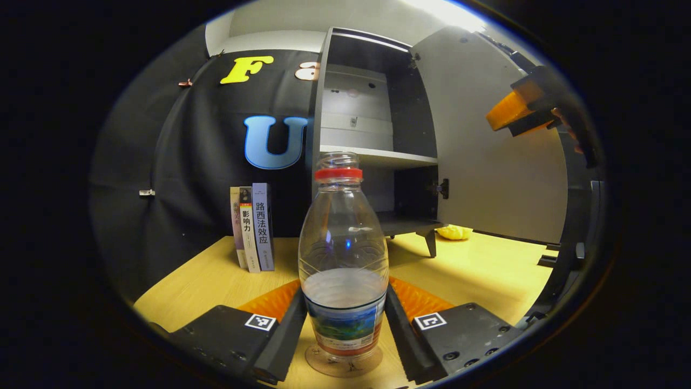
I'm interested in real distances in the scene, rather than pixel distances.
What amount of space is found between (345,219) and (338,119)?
0.649 meters

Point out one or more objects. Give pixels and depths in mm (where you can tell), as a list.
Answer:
- pale wooden table (486, 276)
- round wooden coaster (341, 366)
- tall grey cabinet (372, 129): 676 mm

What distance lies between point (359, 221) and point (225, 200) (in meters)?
0.772

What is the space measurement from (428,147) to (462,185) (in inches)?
7.80

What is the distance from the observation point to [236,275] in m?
0.352

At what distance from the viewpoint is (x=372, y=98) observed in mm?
670

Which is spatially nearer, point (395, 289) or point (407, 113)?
point (395, 289)

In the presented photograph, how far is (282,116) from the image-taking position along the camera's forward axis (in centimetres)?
71.5

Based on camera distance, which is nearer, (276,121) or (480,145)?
(480,145)

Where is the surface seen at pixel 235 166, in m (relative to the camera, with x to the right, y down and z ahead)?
(-0.489, -0.158, 0.656)

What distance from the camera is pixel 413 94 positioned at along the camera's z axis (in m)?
0.524

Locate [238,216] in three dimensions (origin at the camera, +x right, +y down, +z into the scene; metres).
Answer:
(-0.266, 0.055, 0.377)

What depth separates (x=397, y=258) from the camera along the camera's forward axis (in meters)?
0.513

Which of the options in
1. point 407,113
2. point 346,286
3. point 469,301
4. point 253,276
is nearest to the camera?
point 346,286

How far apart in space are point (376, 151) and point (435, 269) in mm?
406

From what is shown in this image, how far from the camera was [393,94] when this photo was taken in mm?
657

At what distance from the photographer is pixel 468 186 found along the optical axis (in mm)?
355

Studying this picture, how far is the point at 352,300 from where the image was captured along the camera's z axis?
0.290ft
